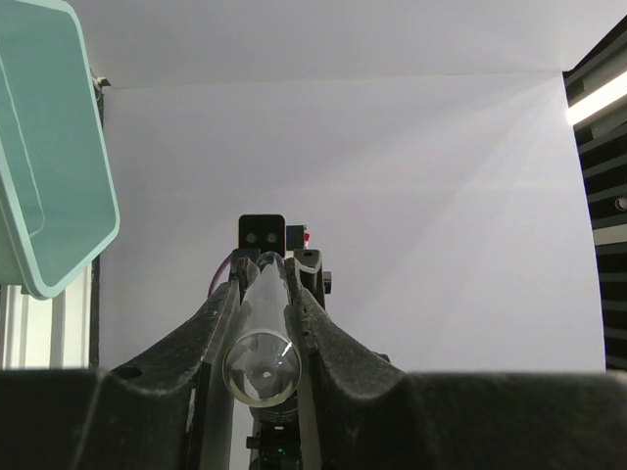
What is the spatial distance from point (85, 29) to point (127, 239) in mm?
394

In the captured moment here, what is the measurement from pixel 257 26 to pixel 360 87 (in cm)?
27.1

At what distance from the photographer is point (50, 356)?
59.8cm

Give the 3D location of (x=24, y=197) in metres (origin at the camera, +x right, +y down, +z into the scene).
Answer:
(-0.390, -0.051, 0.532)

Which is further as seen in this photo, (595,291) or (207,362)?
(595,291)

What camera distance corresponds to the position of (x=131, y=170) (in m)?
0.864

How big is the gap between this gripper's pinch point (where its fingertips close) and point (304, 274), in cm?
13.9

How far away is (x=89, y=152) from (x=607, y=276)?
2745 mm

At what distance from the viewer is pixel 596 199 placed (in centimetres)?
264.7

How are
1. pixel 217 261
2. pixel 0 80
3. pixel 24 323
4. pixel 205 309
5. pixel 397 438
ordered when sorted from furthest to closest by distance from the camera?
pixel 217 261 > pixel 24 323 > pixel 0 80 > pixel 205 309 > pixel 397 438

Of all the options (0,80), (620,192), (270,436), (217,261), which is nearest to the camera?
(270,436)

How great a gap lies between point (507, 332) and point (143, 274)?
0.724 metres

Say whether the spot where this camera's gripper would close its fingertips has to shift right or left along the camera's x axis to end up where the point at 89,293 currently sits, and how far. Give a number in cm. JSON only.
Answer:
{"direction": "left", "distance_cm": 39.1}

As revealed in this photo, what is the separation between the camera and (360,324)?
83.4 cm

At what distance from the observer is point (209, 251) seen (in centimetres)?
85.0

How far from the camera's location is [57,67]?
0.489m

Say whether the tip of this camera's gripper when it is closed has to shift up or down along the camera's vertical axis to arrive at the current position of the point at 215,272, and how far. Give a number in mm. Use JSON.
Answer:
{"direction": "down", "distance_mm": 57}

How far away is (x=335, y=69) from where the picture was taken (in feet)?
2.904

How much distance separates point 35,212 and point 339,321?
21.89 inches

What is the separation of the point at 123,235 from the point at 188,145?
23.3 centimetres

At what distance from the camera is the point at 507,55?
870 millimetres

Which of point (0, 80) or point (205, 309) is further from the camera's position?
point (0, 80)

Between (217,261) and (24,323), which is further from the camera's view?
(217,261)

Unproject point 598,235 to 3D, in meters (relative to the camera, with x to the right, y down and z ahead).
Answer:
(1.604, 0.004, 2.551)

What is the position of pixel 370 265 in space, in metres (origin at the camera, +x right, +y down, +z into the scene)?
(0.111, 0.061, 0.854)

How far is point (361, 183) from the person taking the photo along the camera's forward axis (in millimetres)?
882

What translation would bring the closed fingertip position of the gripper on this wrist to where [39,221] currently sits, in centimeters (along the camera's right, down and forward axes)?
(-35.8, -3.8, 39.5)
